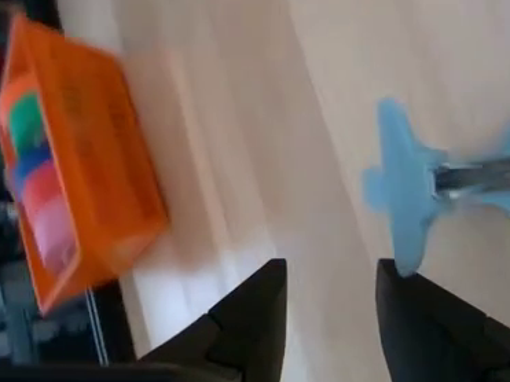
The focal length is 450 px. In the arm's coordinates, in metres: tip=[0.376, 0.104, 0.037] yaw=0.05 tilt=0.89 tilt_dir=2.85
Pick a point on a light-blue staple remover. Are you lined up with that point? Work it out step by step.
Light-blue staple remover: pixel (477, 184)
Spot straight below the gripper: (429, 254)
Error right in the picture: about 0.020 m
Error up in the picture: about 0.022 m
Picture right, in the arm's axes = (cos(yaw), sin(yaw)) = (cos(0.05), sin(0.05)) = (0.999, 0.050)
Picture up, in the arm's axes = (-sin(yaw), cos(yaw)) = (-0.050, 0.999)
Move = error right * picture right + error up * picture up = 0.020 * (0.999, 0.050) + 0.022 * (-0.050, 0.999) = (0.019, 0.023) m
Goal = tip + move = (0.376, 0.104) + (0.019, 0.023) = (0.395, 0.127) m
Distance to move = sqrt(0.019^2 + 0.023^2) = 0.030 m
Lined up (within 0.02 m)? 0.030 >= 0.02, so no
